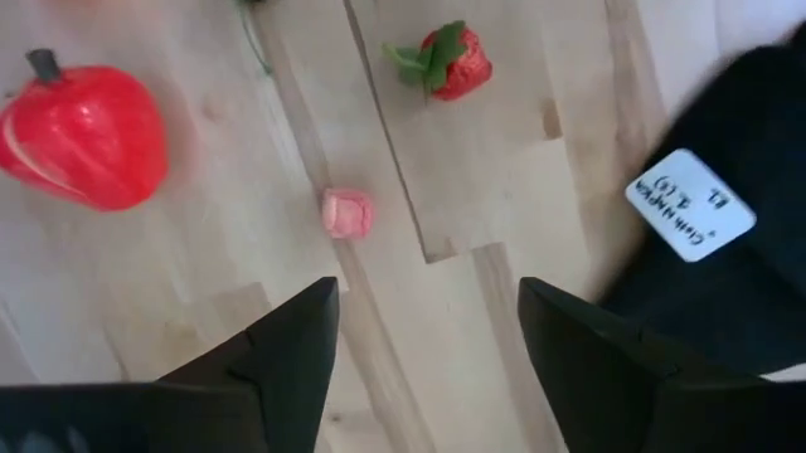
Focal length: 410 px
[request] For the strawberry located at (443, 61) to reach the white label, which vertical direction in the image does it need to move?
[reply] Down
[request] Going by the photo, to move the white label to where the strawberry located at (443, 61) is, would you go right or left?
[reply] Left
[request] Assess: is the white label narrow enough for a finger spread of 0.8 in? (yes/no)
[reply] No
